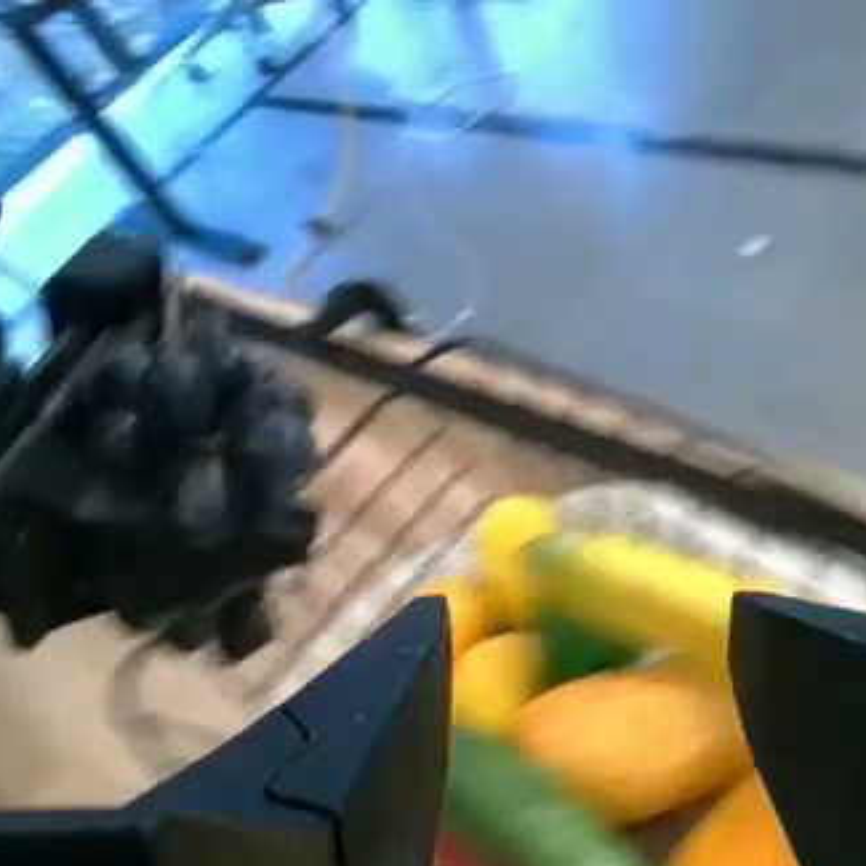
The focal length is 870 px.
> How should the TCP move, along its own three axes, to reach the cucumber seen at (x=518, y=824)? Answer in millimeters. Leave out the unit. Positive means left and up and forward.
[+10, -167, +150]
